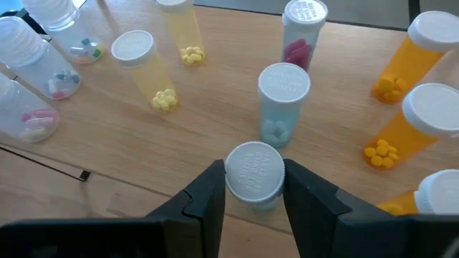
Input: If detections are sorted by top-left-origin y in descending order, which comes first, the white cap at <432, 29> or the yellow medicine bottle at <424, 122>?
[A] the yellow medicine bottle
[B] the white cap
Output: A
Input: If the robot must leave behind whichever item appears nearer the bottom of the photo, which of the white cap at <432, 29> or the yellow medicine bottle at <424, 122> does it take?
[A] the white cap
[B] the yellow medicine bottle
Output: A
Input: If only the left half of the picture were kept, would the yellow medicine bottle at <424, 122> be cropped out?
[A] no
[B] yes
Output: B
Input: To start with the rightmost of the two items in the image, which should the arm pick up, the yellow pill bottle at <134, 51> or the white cap at <432, 29>?
[A] the white cap
[B] the yellow pill bottle
Output: A
Input: Keeping the yellow pill bottle at <134, 51> visible while masking the yellow medicine bottle at <424, 122>, from which side of the image should a card slide in: left or right?
[A] right
[B] left
Output: A
Input: To keep clear of the white cap at <432, 29>, should the operator jog the gripper to the right or left, as seen in the camera image?
[A] left
[B] right
Output: A
